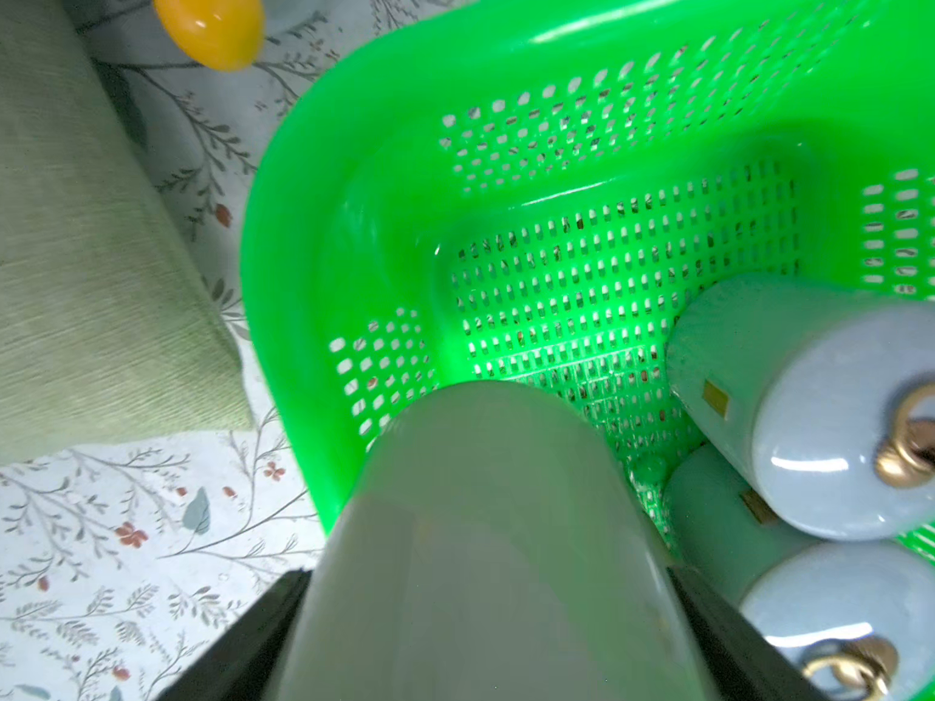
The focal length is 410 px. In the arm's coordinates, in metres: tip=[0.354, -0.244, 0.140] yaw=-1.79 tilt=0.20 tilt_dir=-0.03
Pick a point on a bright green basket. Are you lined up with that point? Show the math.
Bright green basket: pixel (543, 163)
Where the gripper would land: (513, 392)
Gap right in the image ≈ 0.012 m
Gap up in the image ≈ 0.102 m
Image right, in the arm's axes = (cos(yaw), sin(yaw)) = (cos(-1.79), sin(-1.79)) = (-0.217, -0.976)
Image up, in the arm's axes = (-sin(yaw), cos(yaw)) = (0.976, -0.217)
Move = gap right × image right + gap up × image up = 0.012 × (-0.217, -0.976) + 0.102 × (0.976, -0.217) = (0.097, -0.034) m
New position = tip + move = (0.354, -0.244) + (0.097, -0.034) = (0.451, -0.278) m
Distance to move = √(0.097² + (-0.034)²) = 0.103 m
Lined up (within 0.02 m)? 0.103 ≥ 0.02, so no
